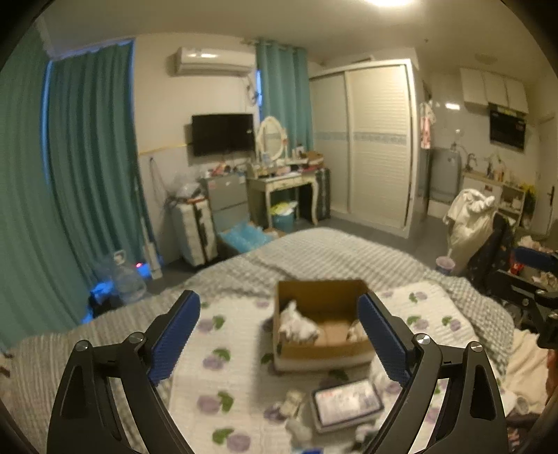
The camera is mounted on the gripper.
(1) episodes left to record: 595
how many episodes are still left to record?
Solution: 595 episodes
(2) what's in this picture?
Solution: A gripper's view of a room with a bed holding a cardboard box and some small items, with curtains, a dressing table, a wall-mounted screen and a white sliding-door wardrobe behind it.
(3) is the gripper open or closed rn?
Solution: The gripper is open, with its two fingers spread apart.
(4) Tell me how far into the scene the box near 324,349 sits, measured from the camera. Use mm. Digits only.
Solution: 321
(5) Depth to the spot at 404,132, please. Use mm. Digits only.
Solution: 1798
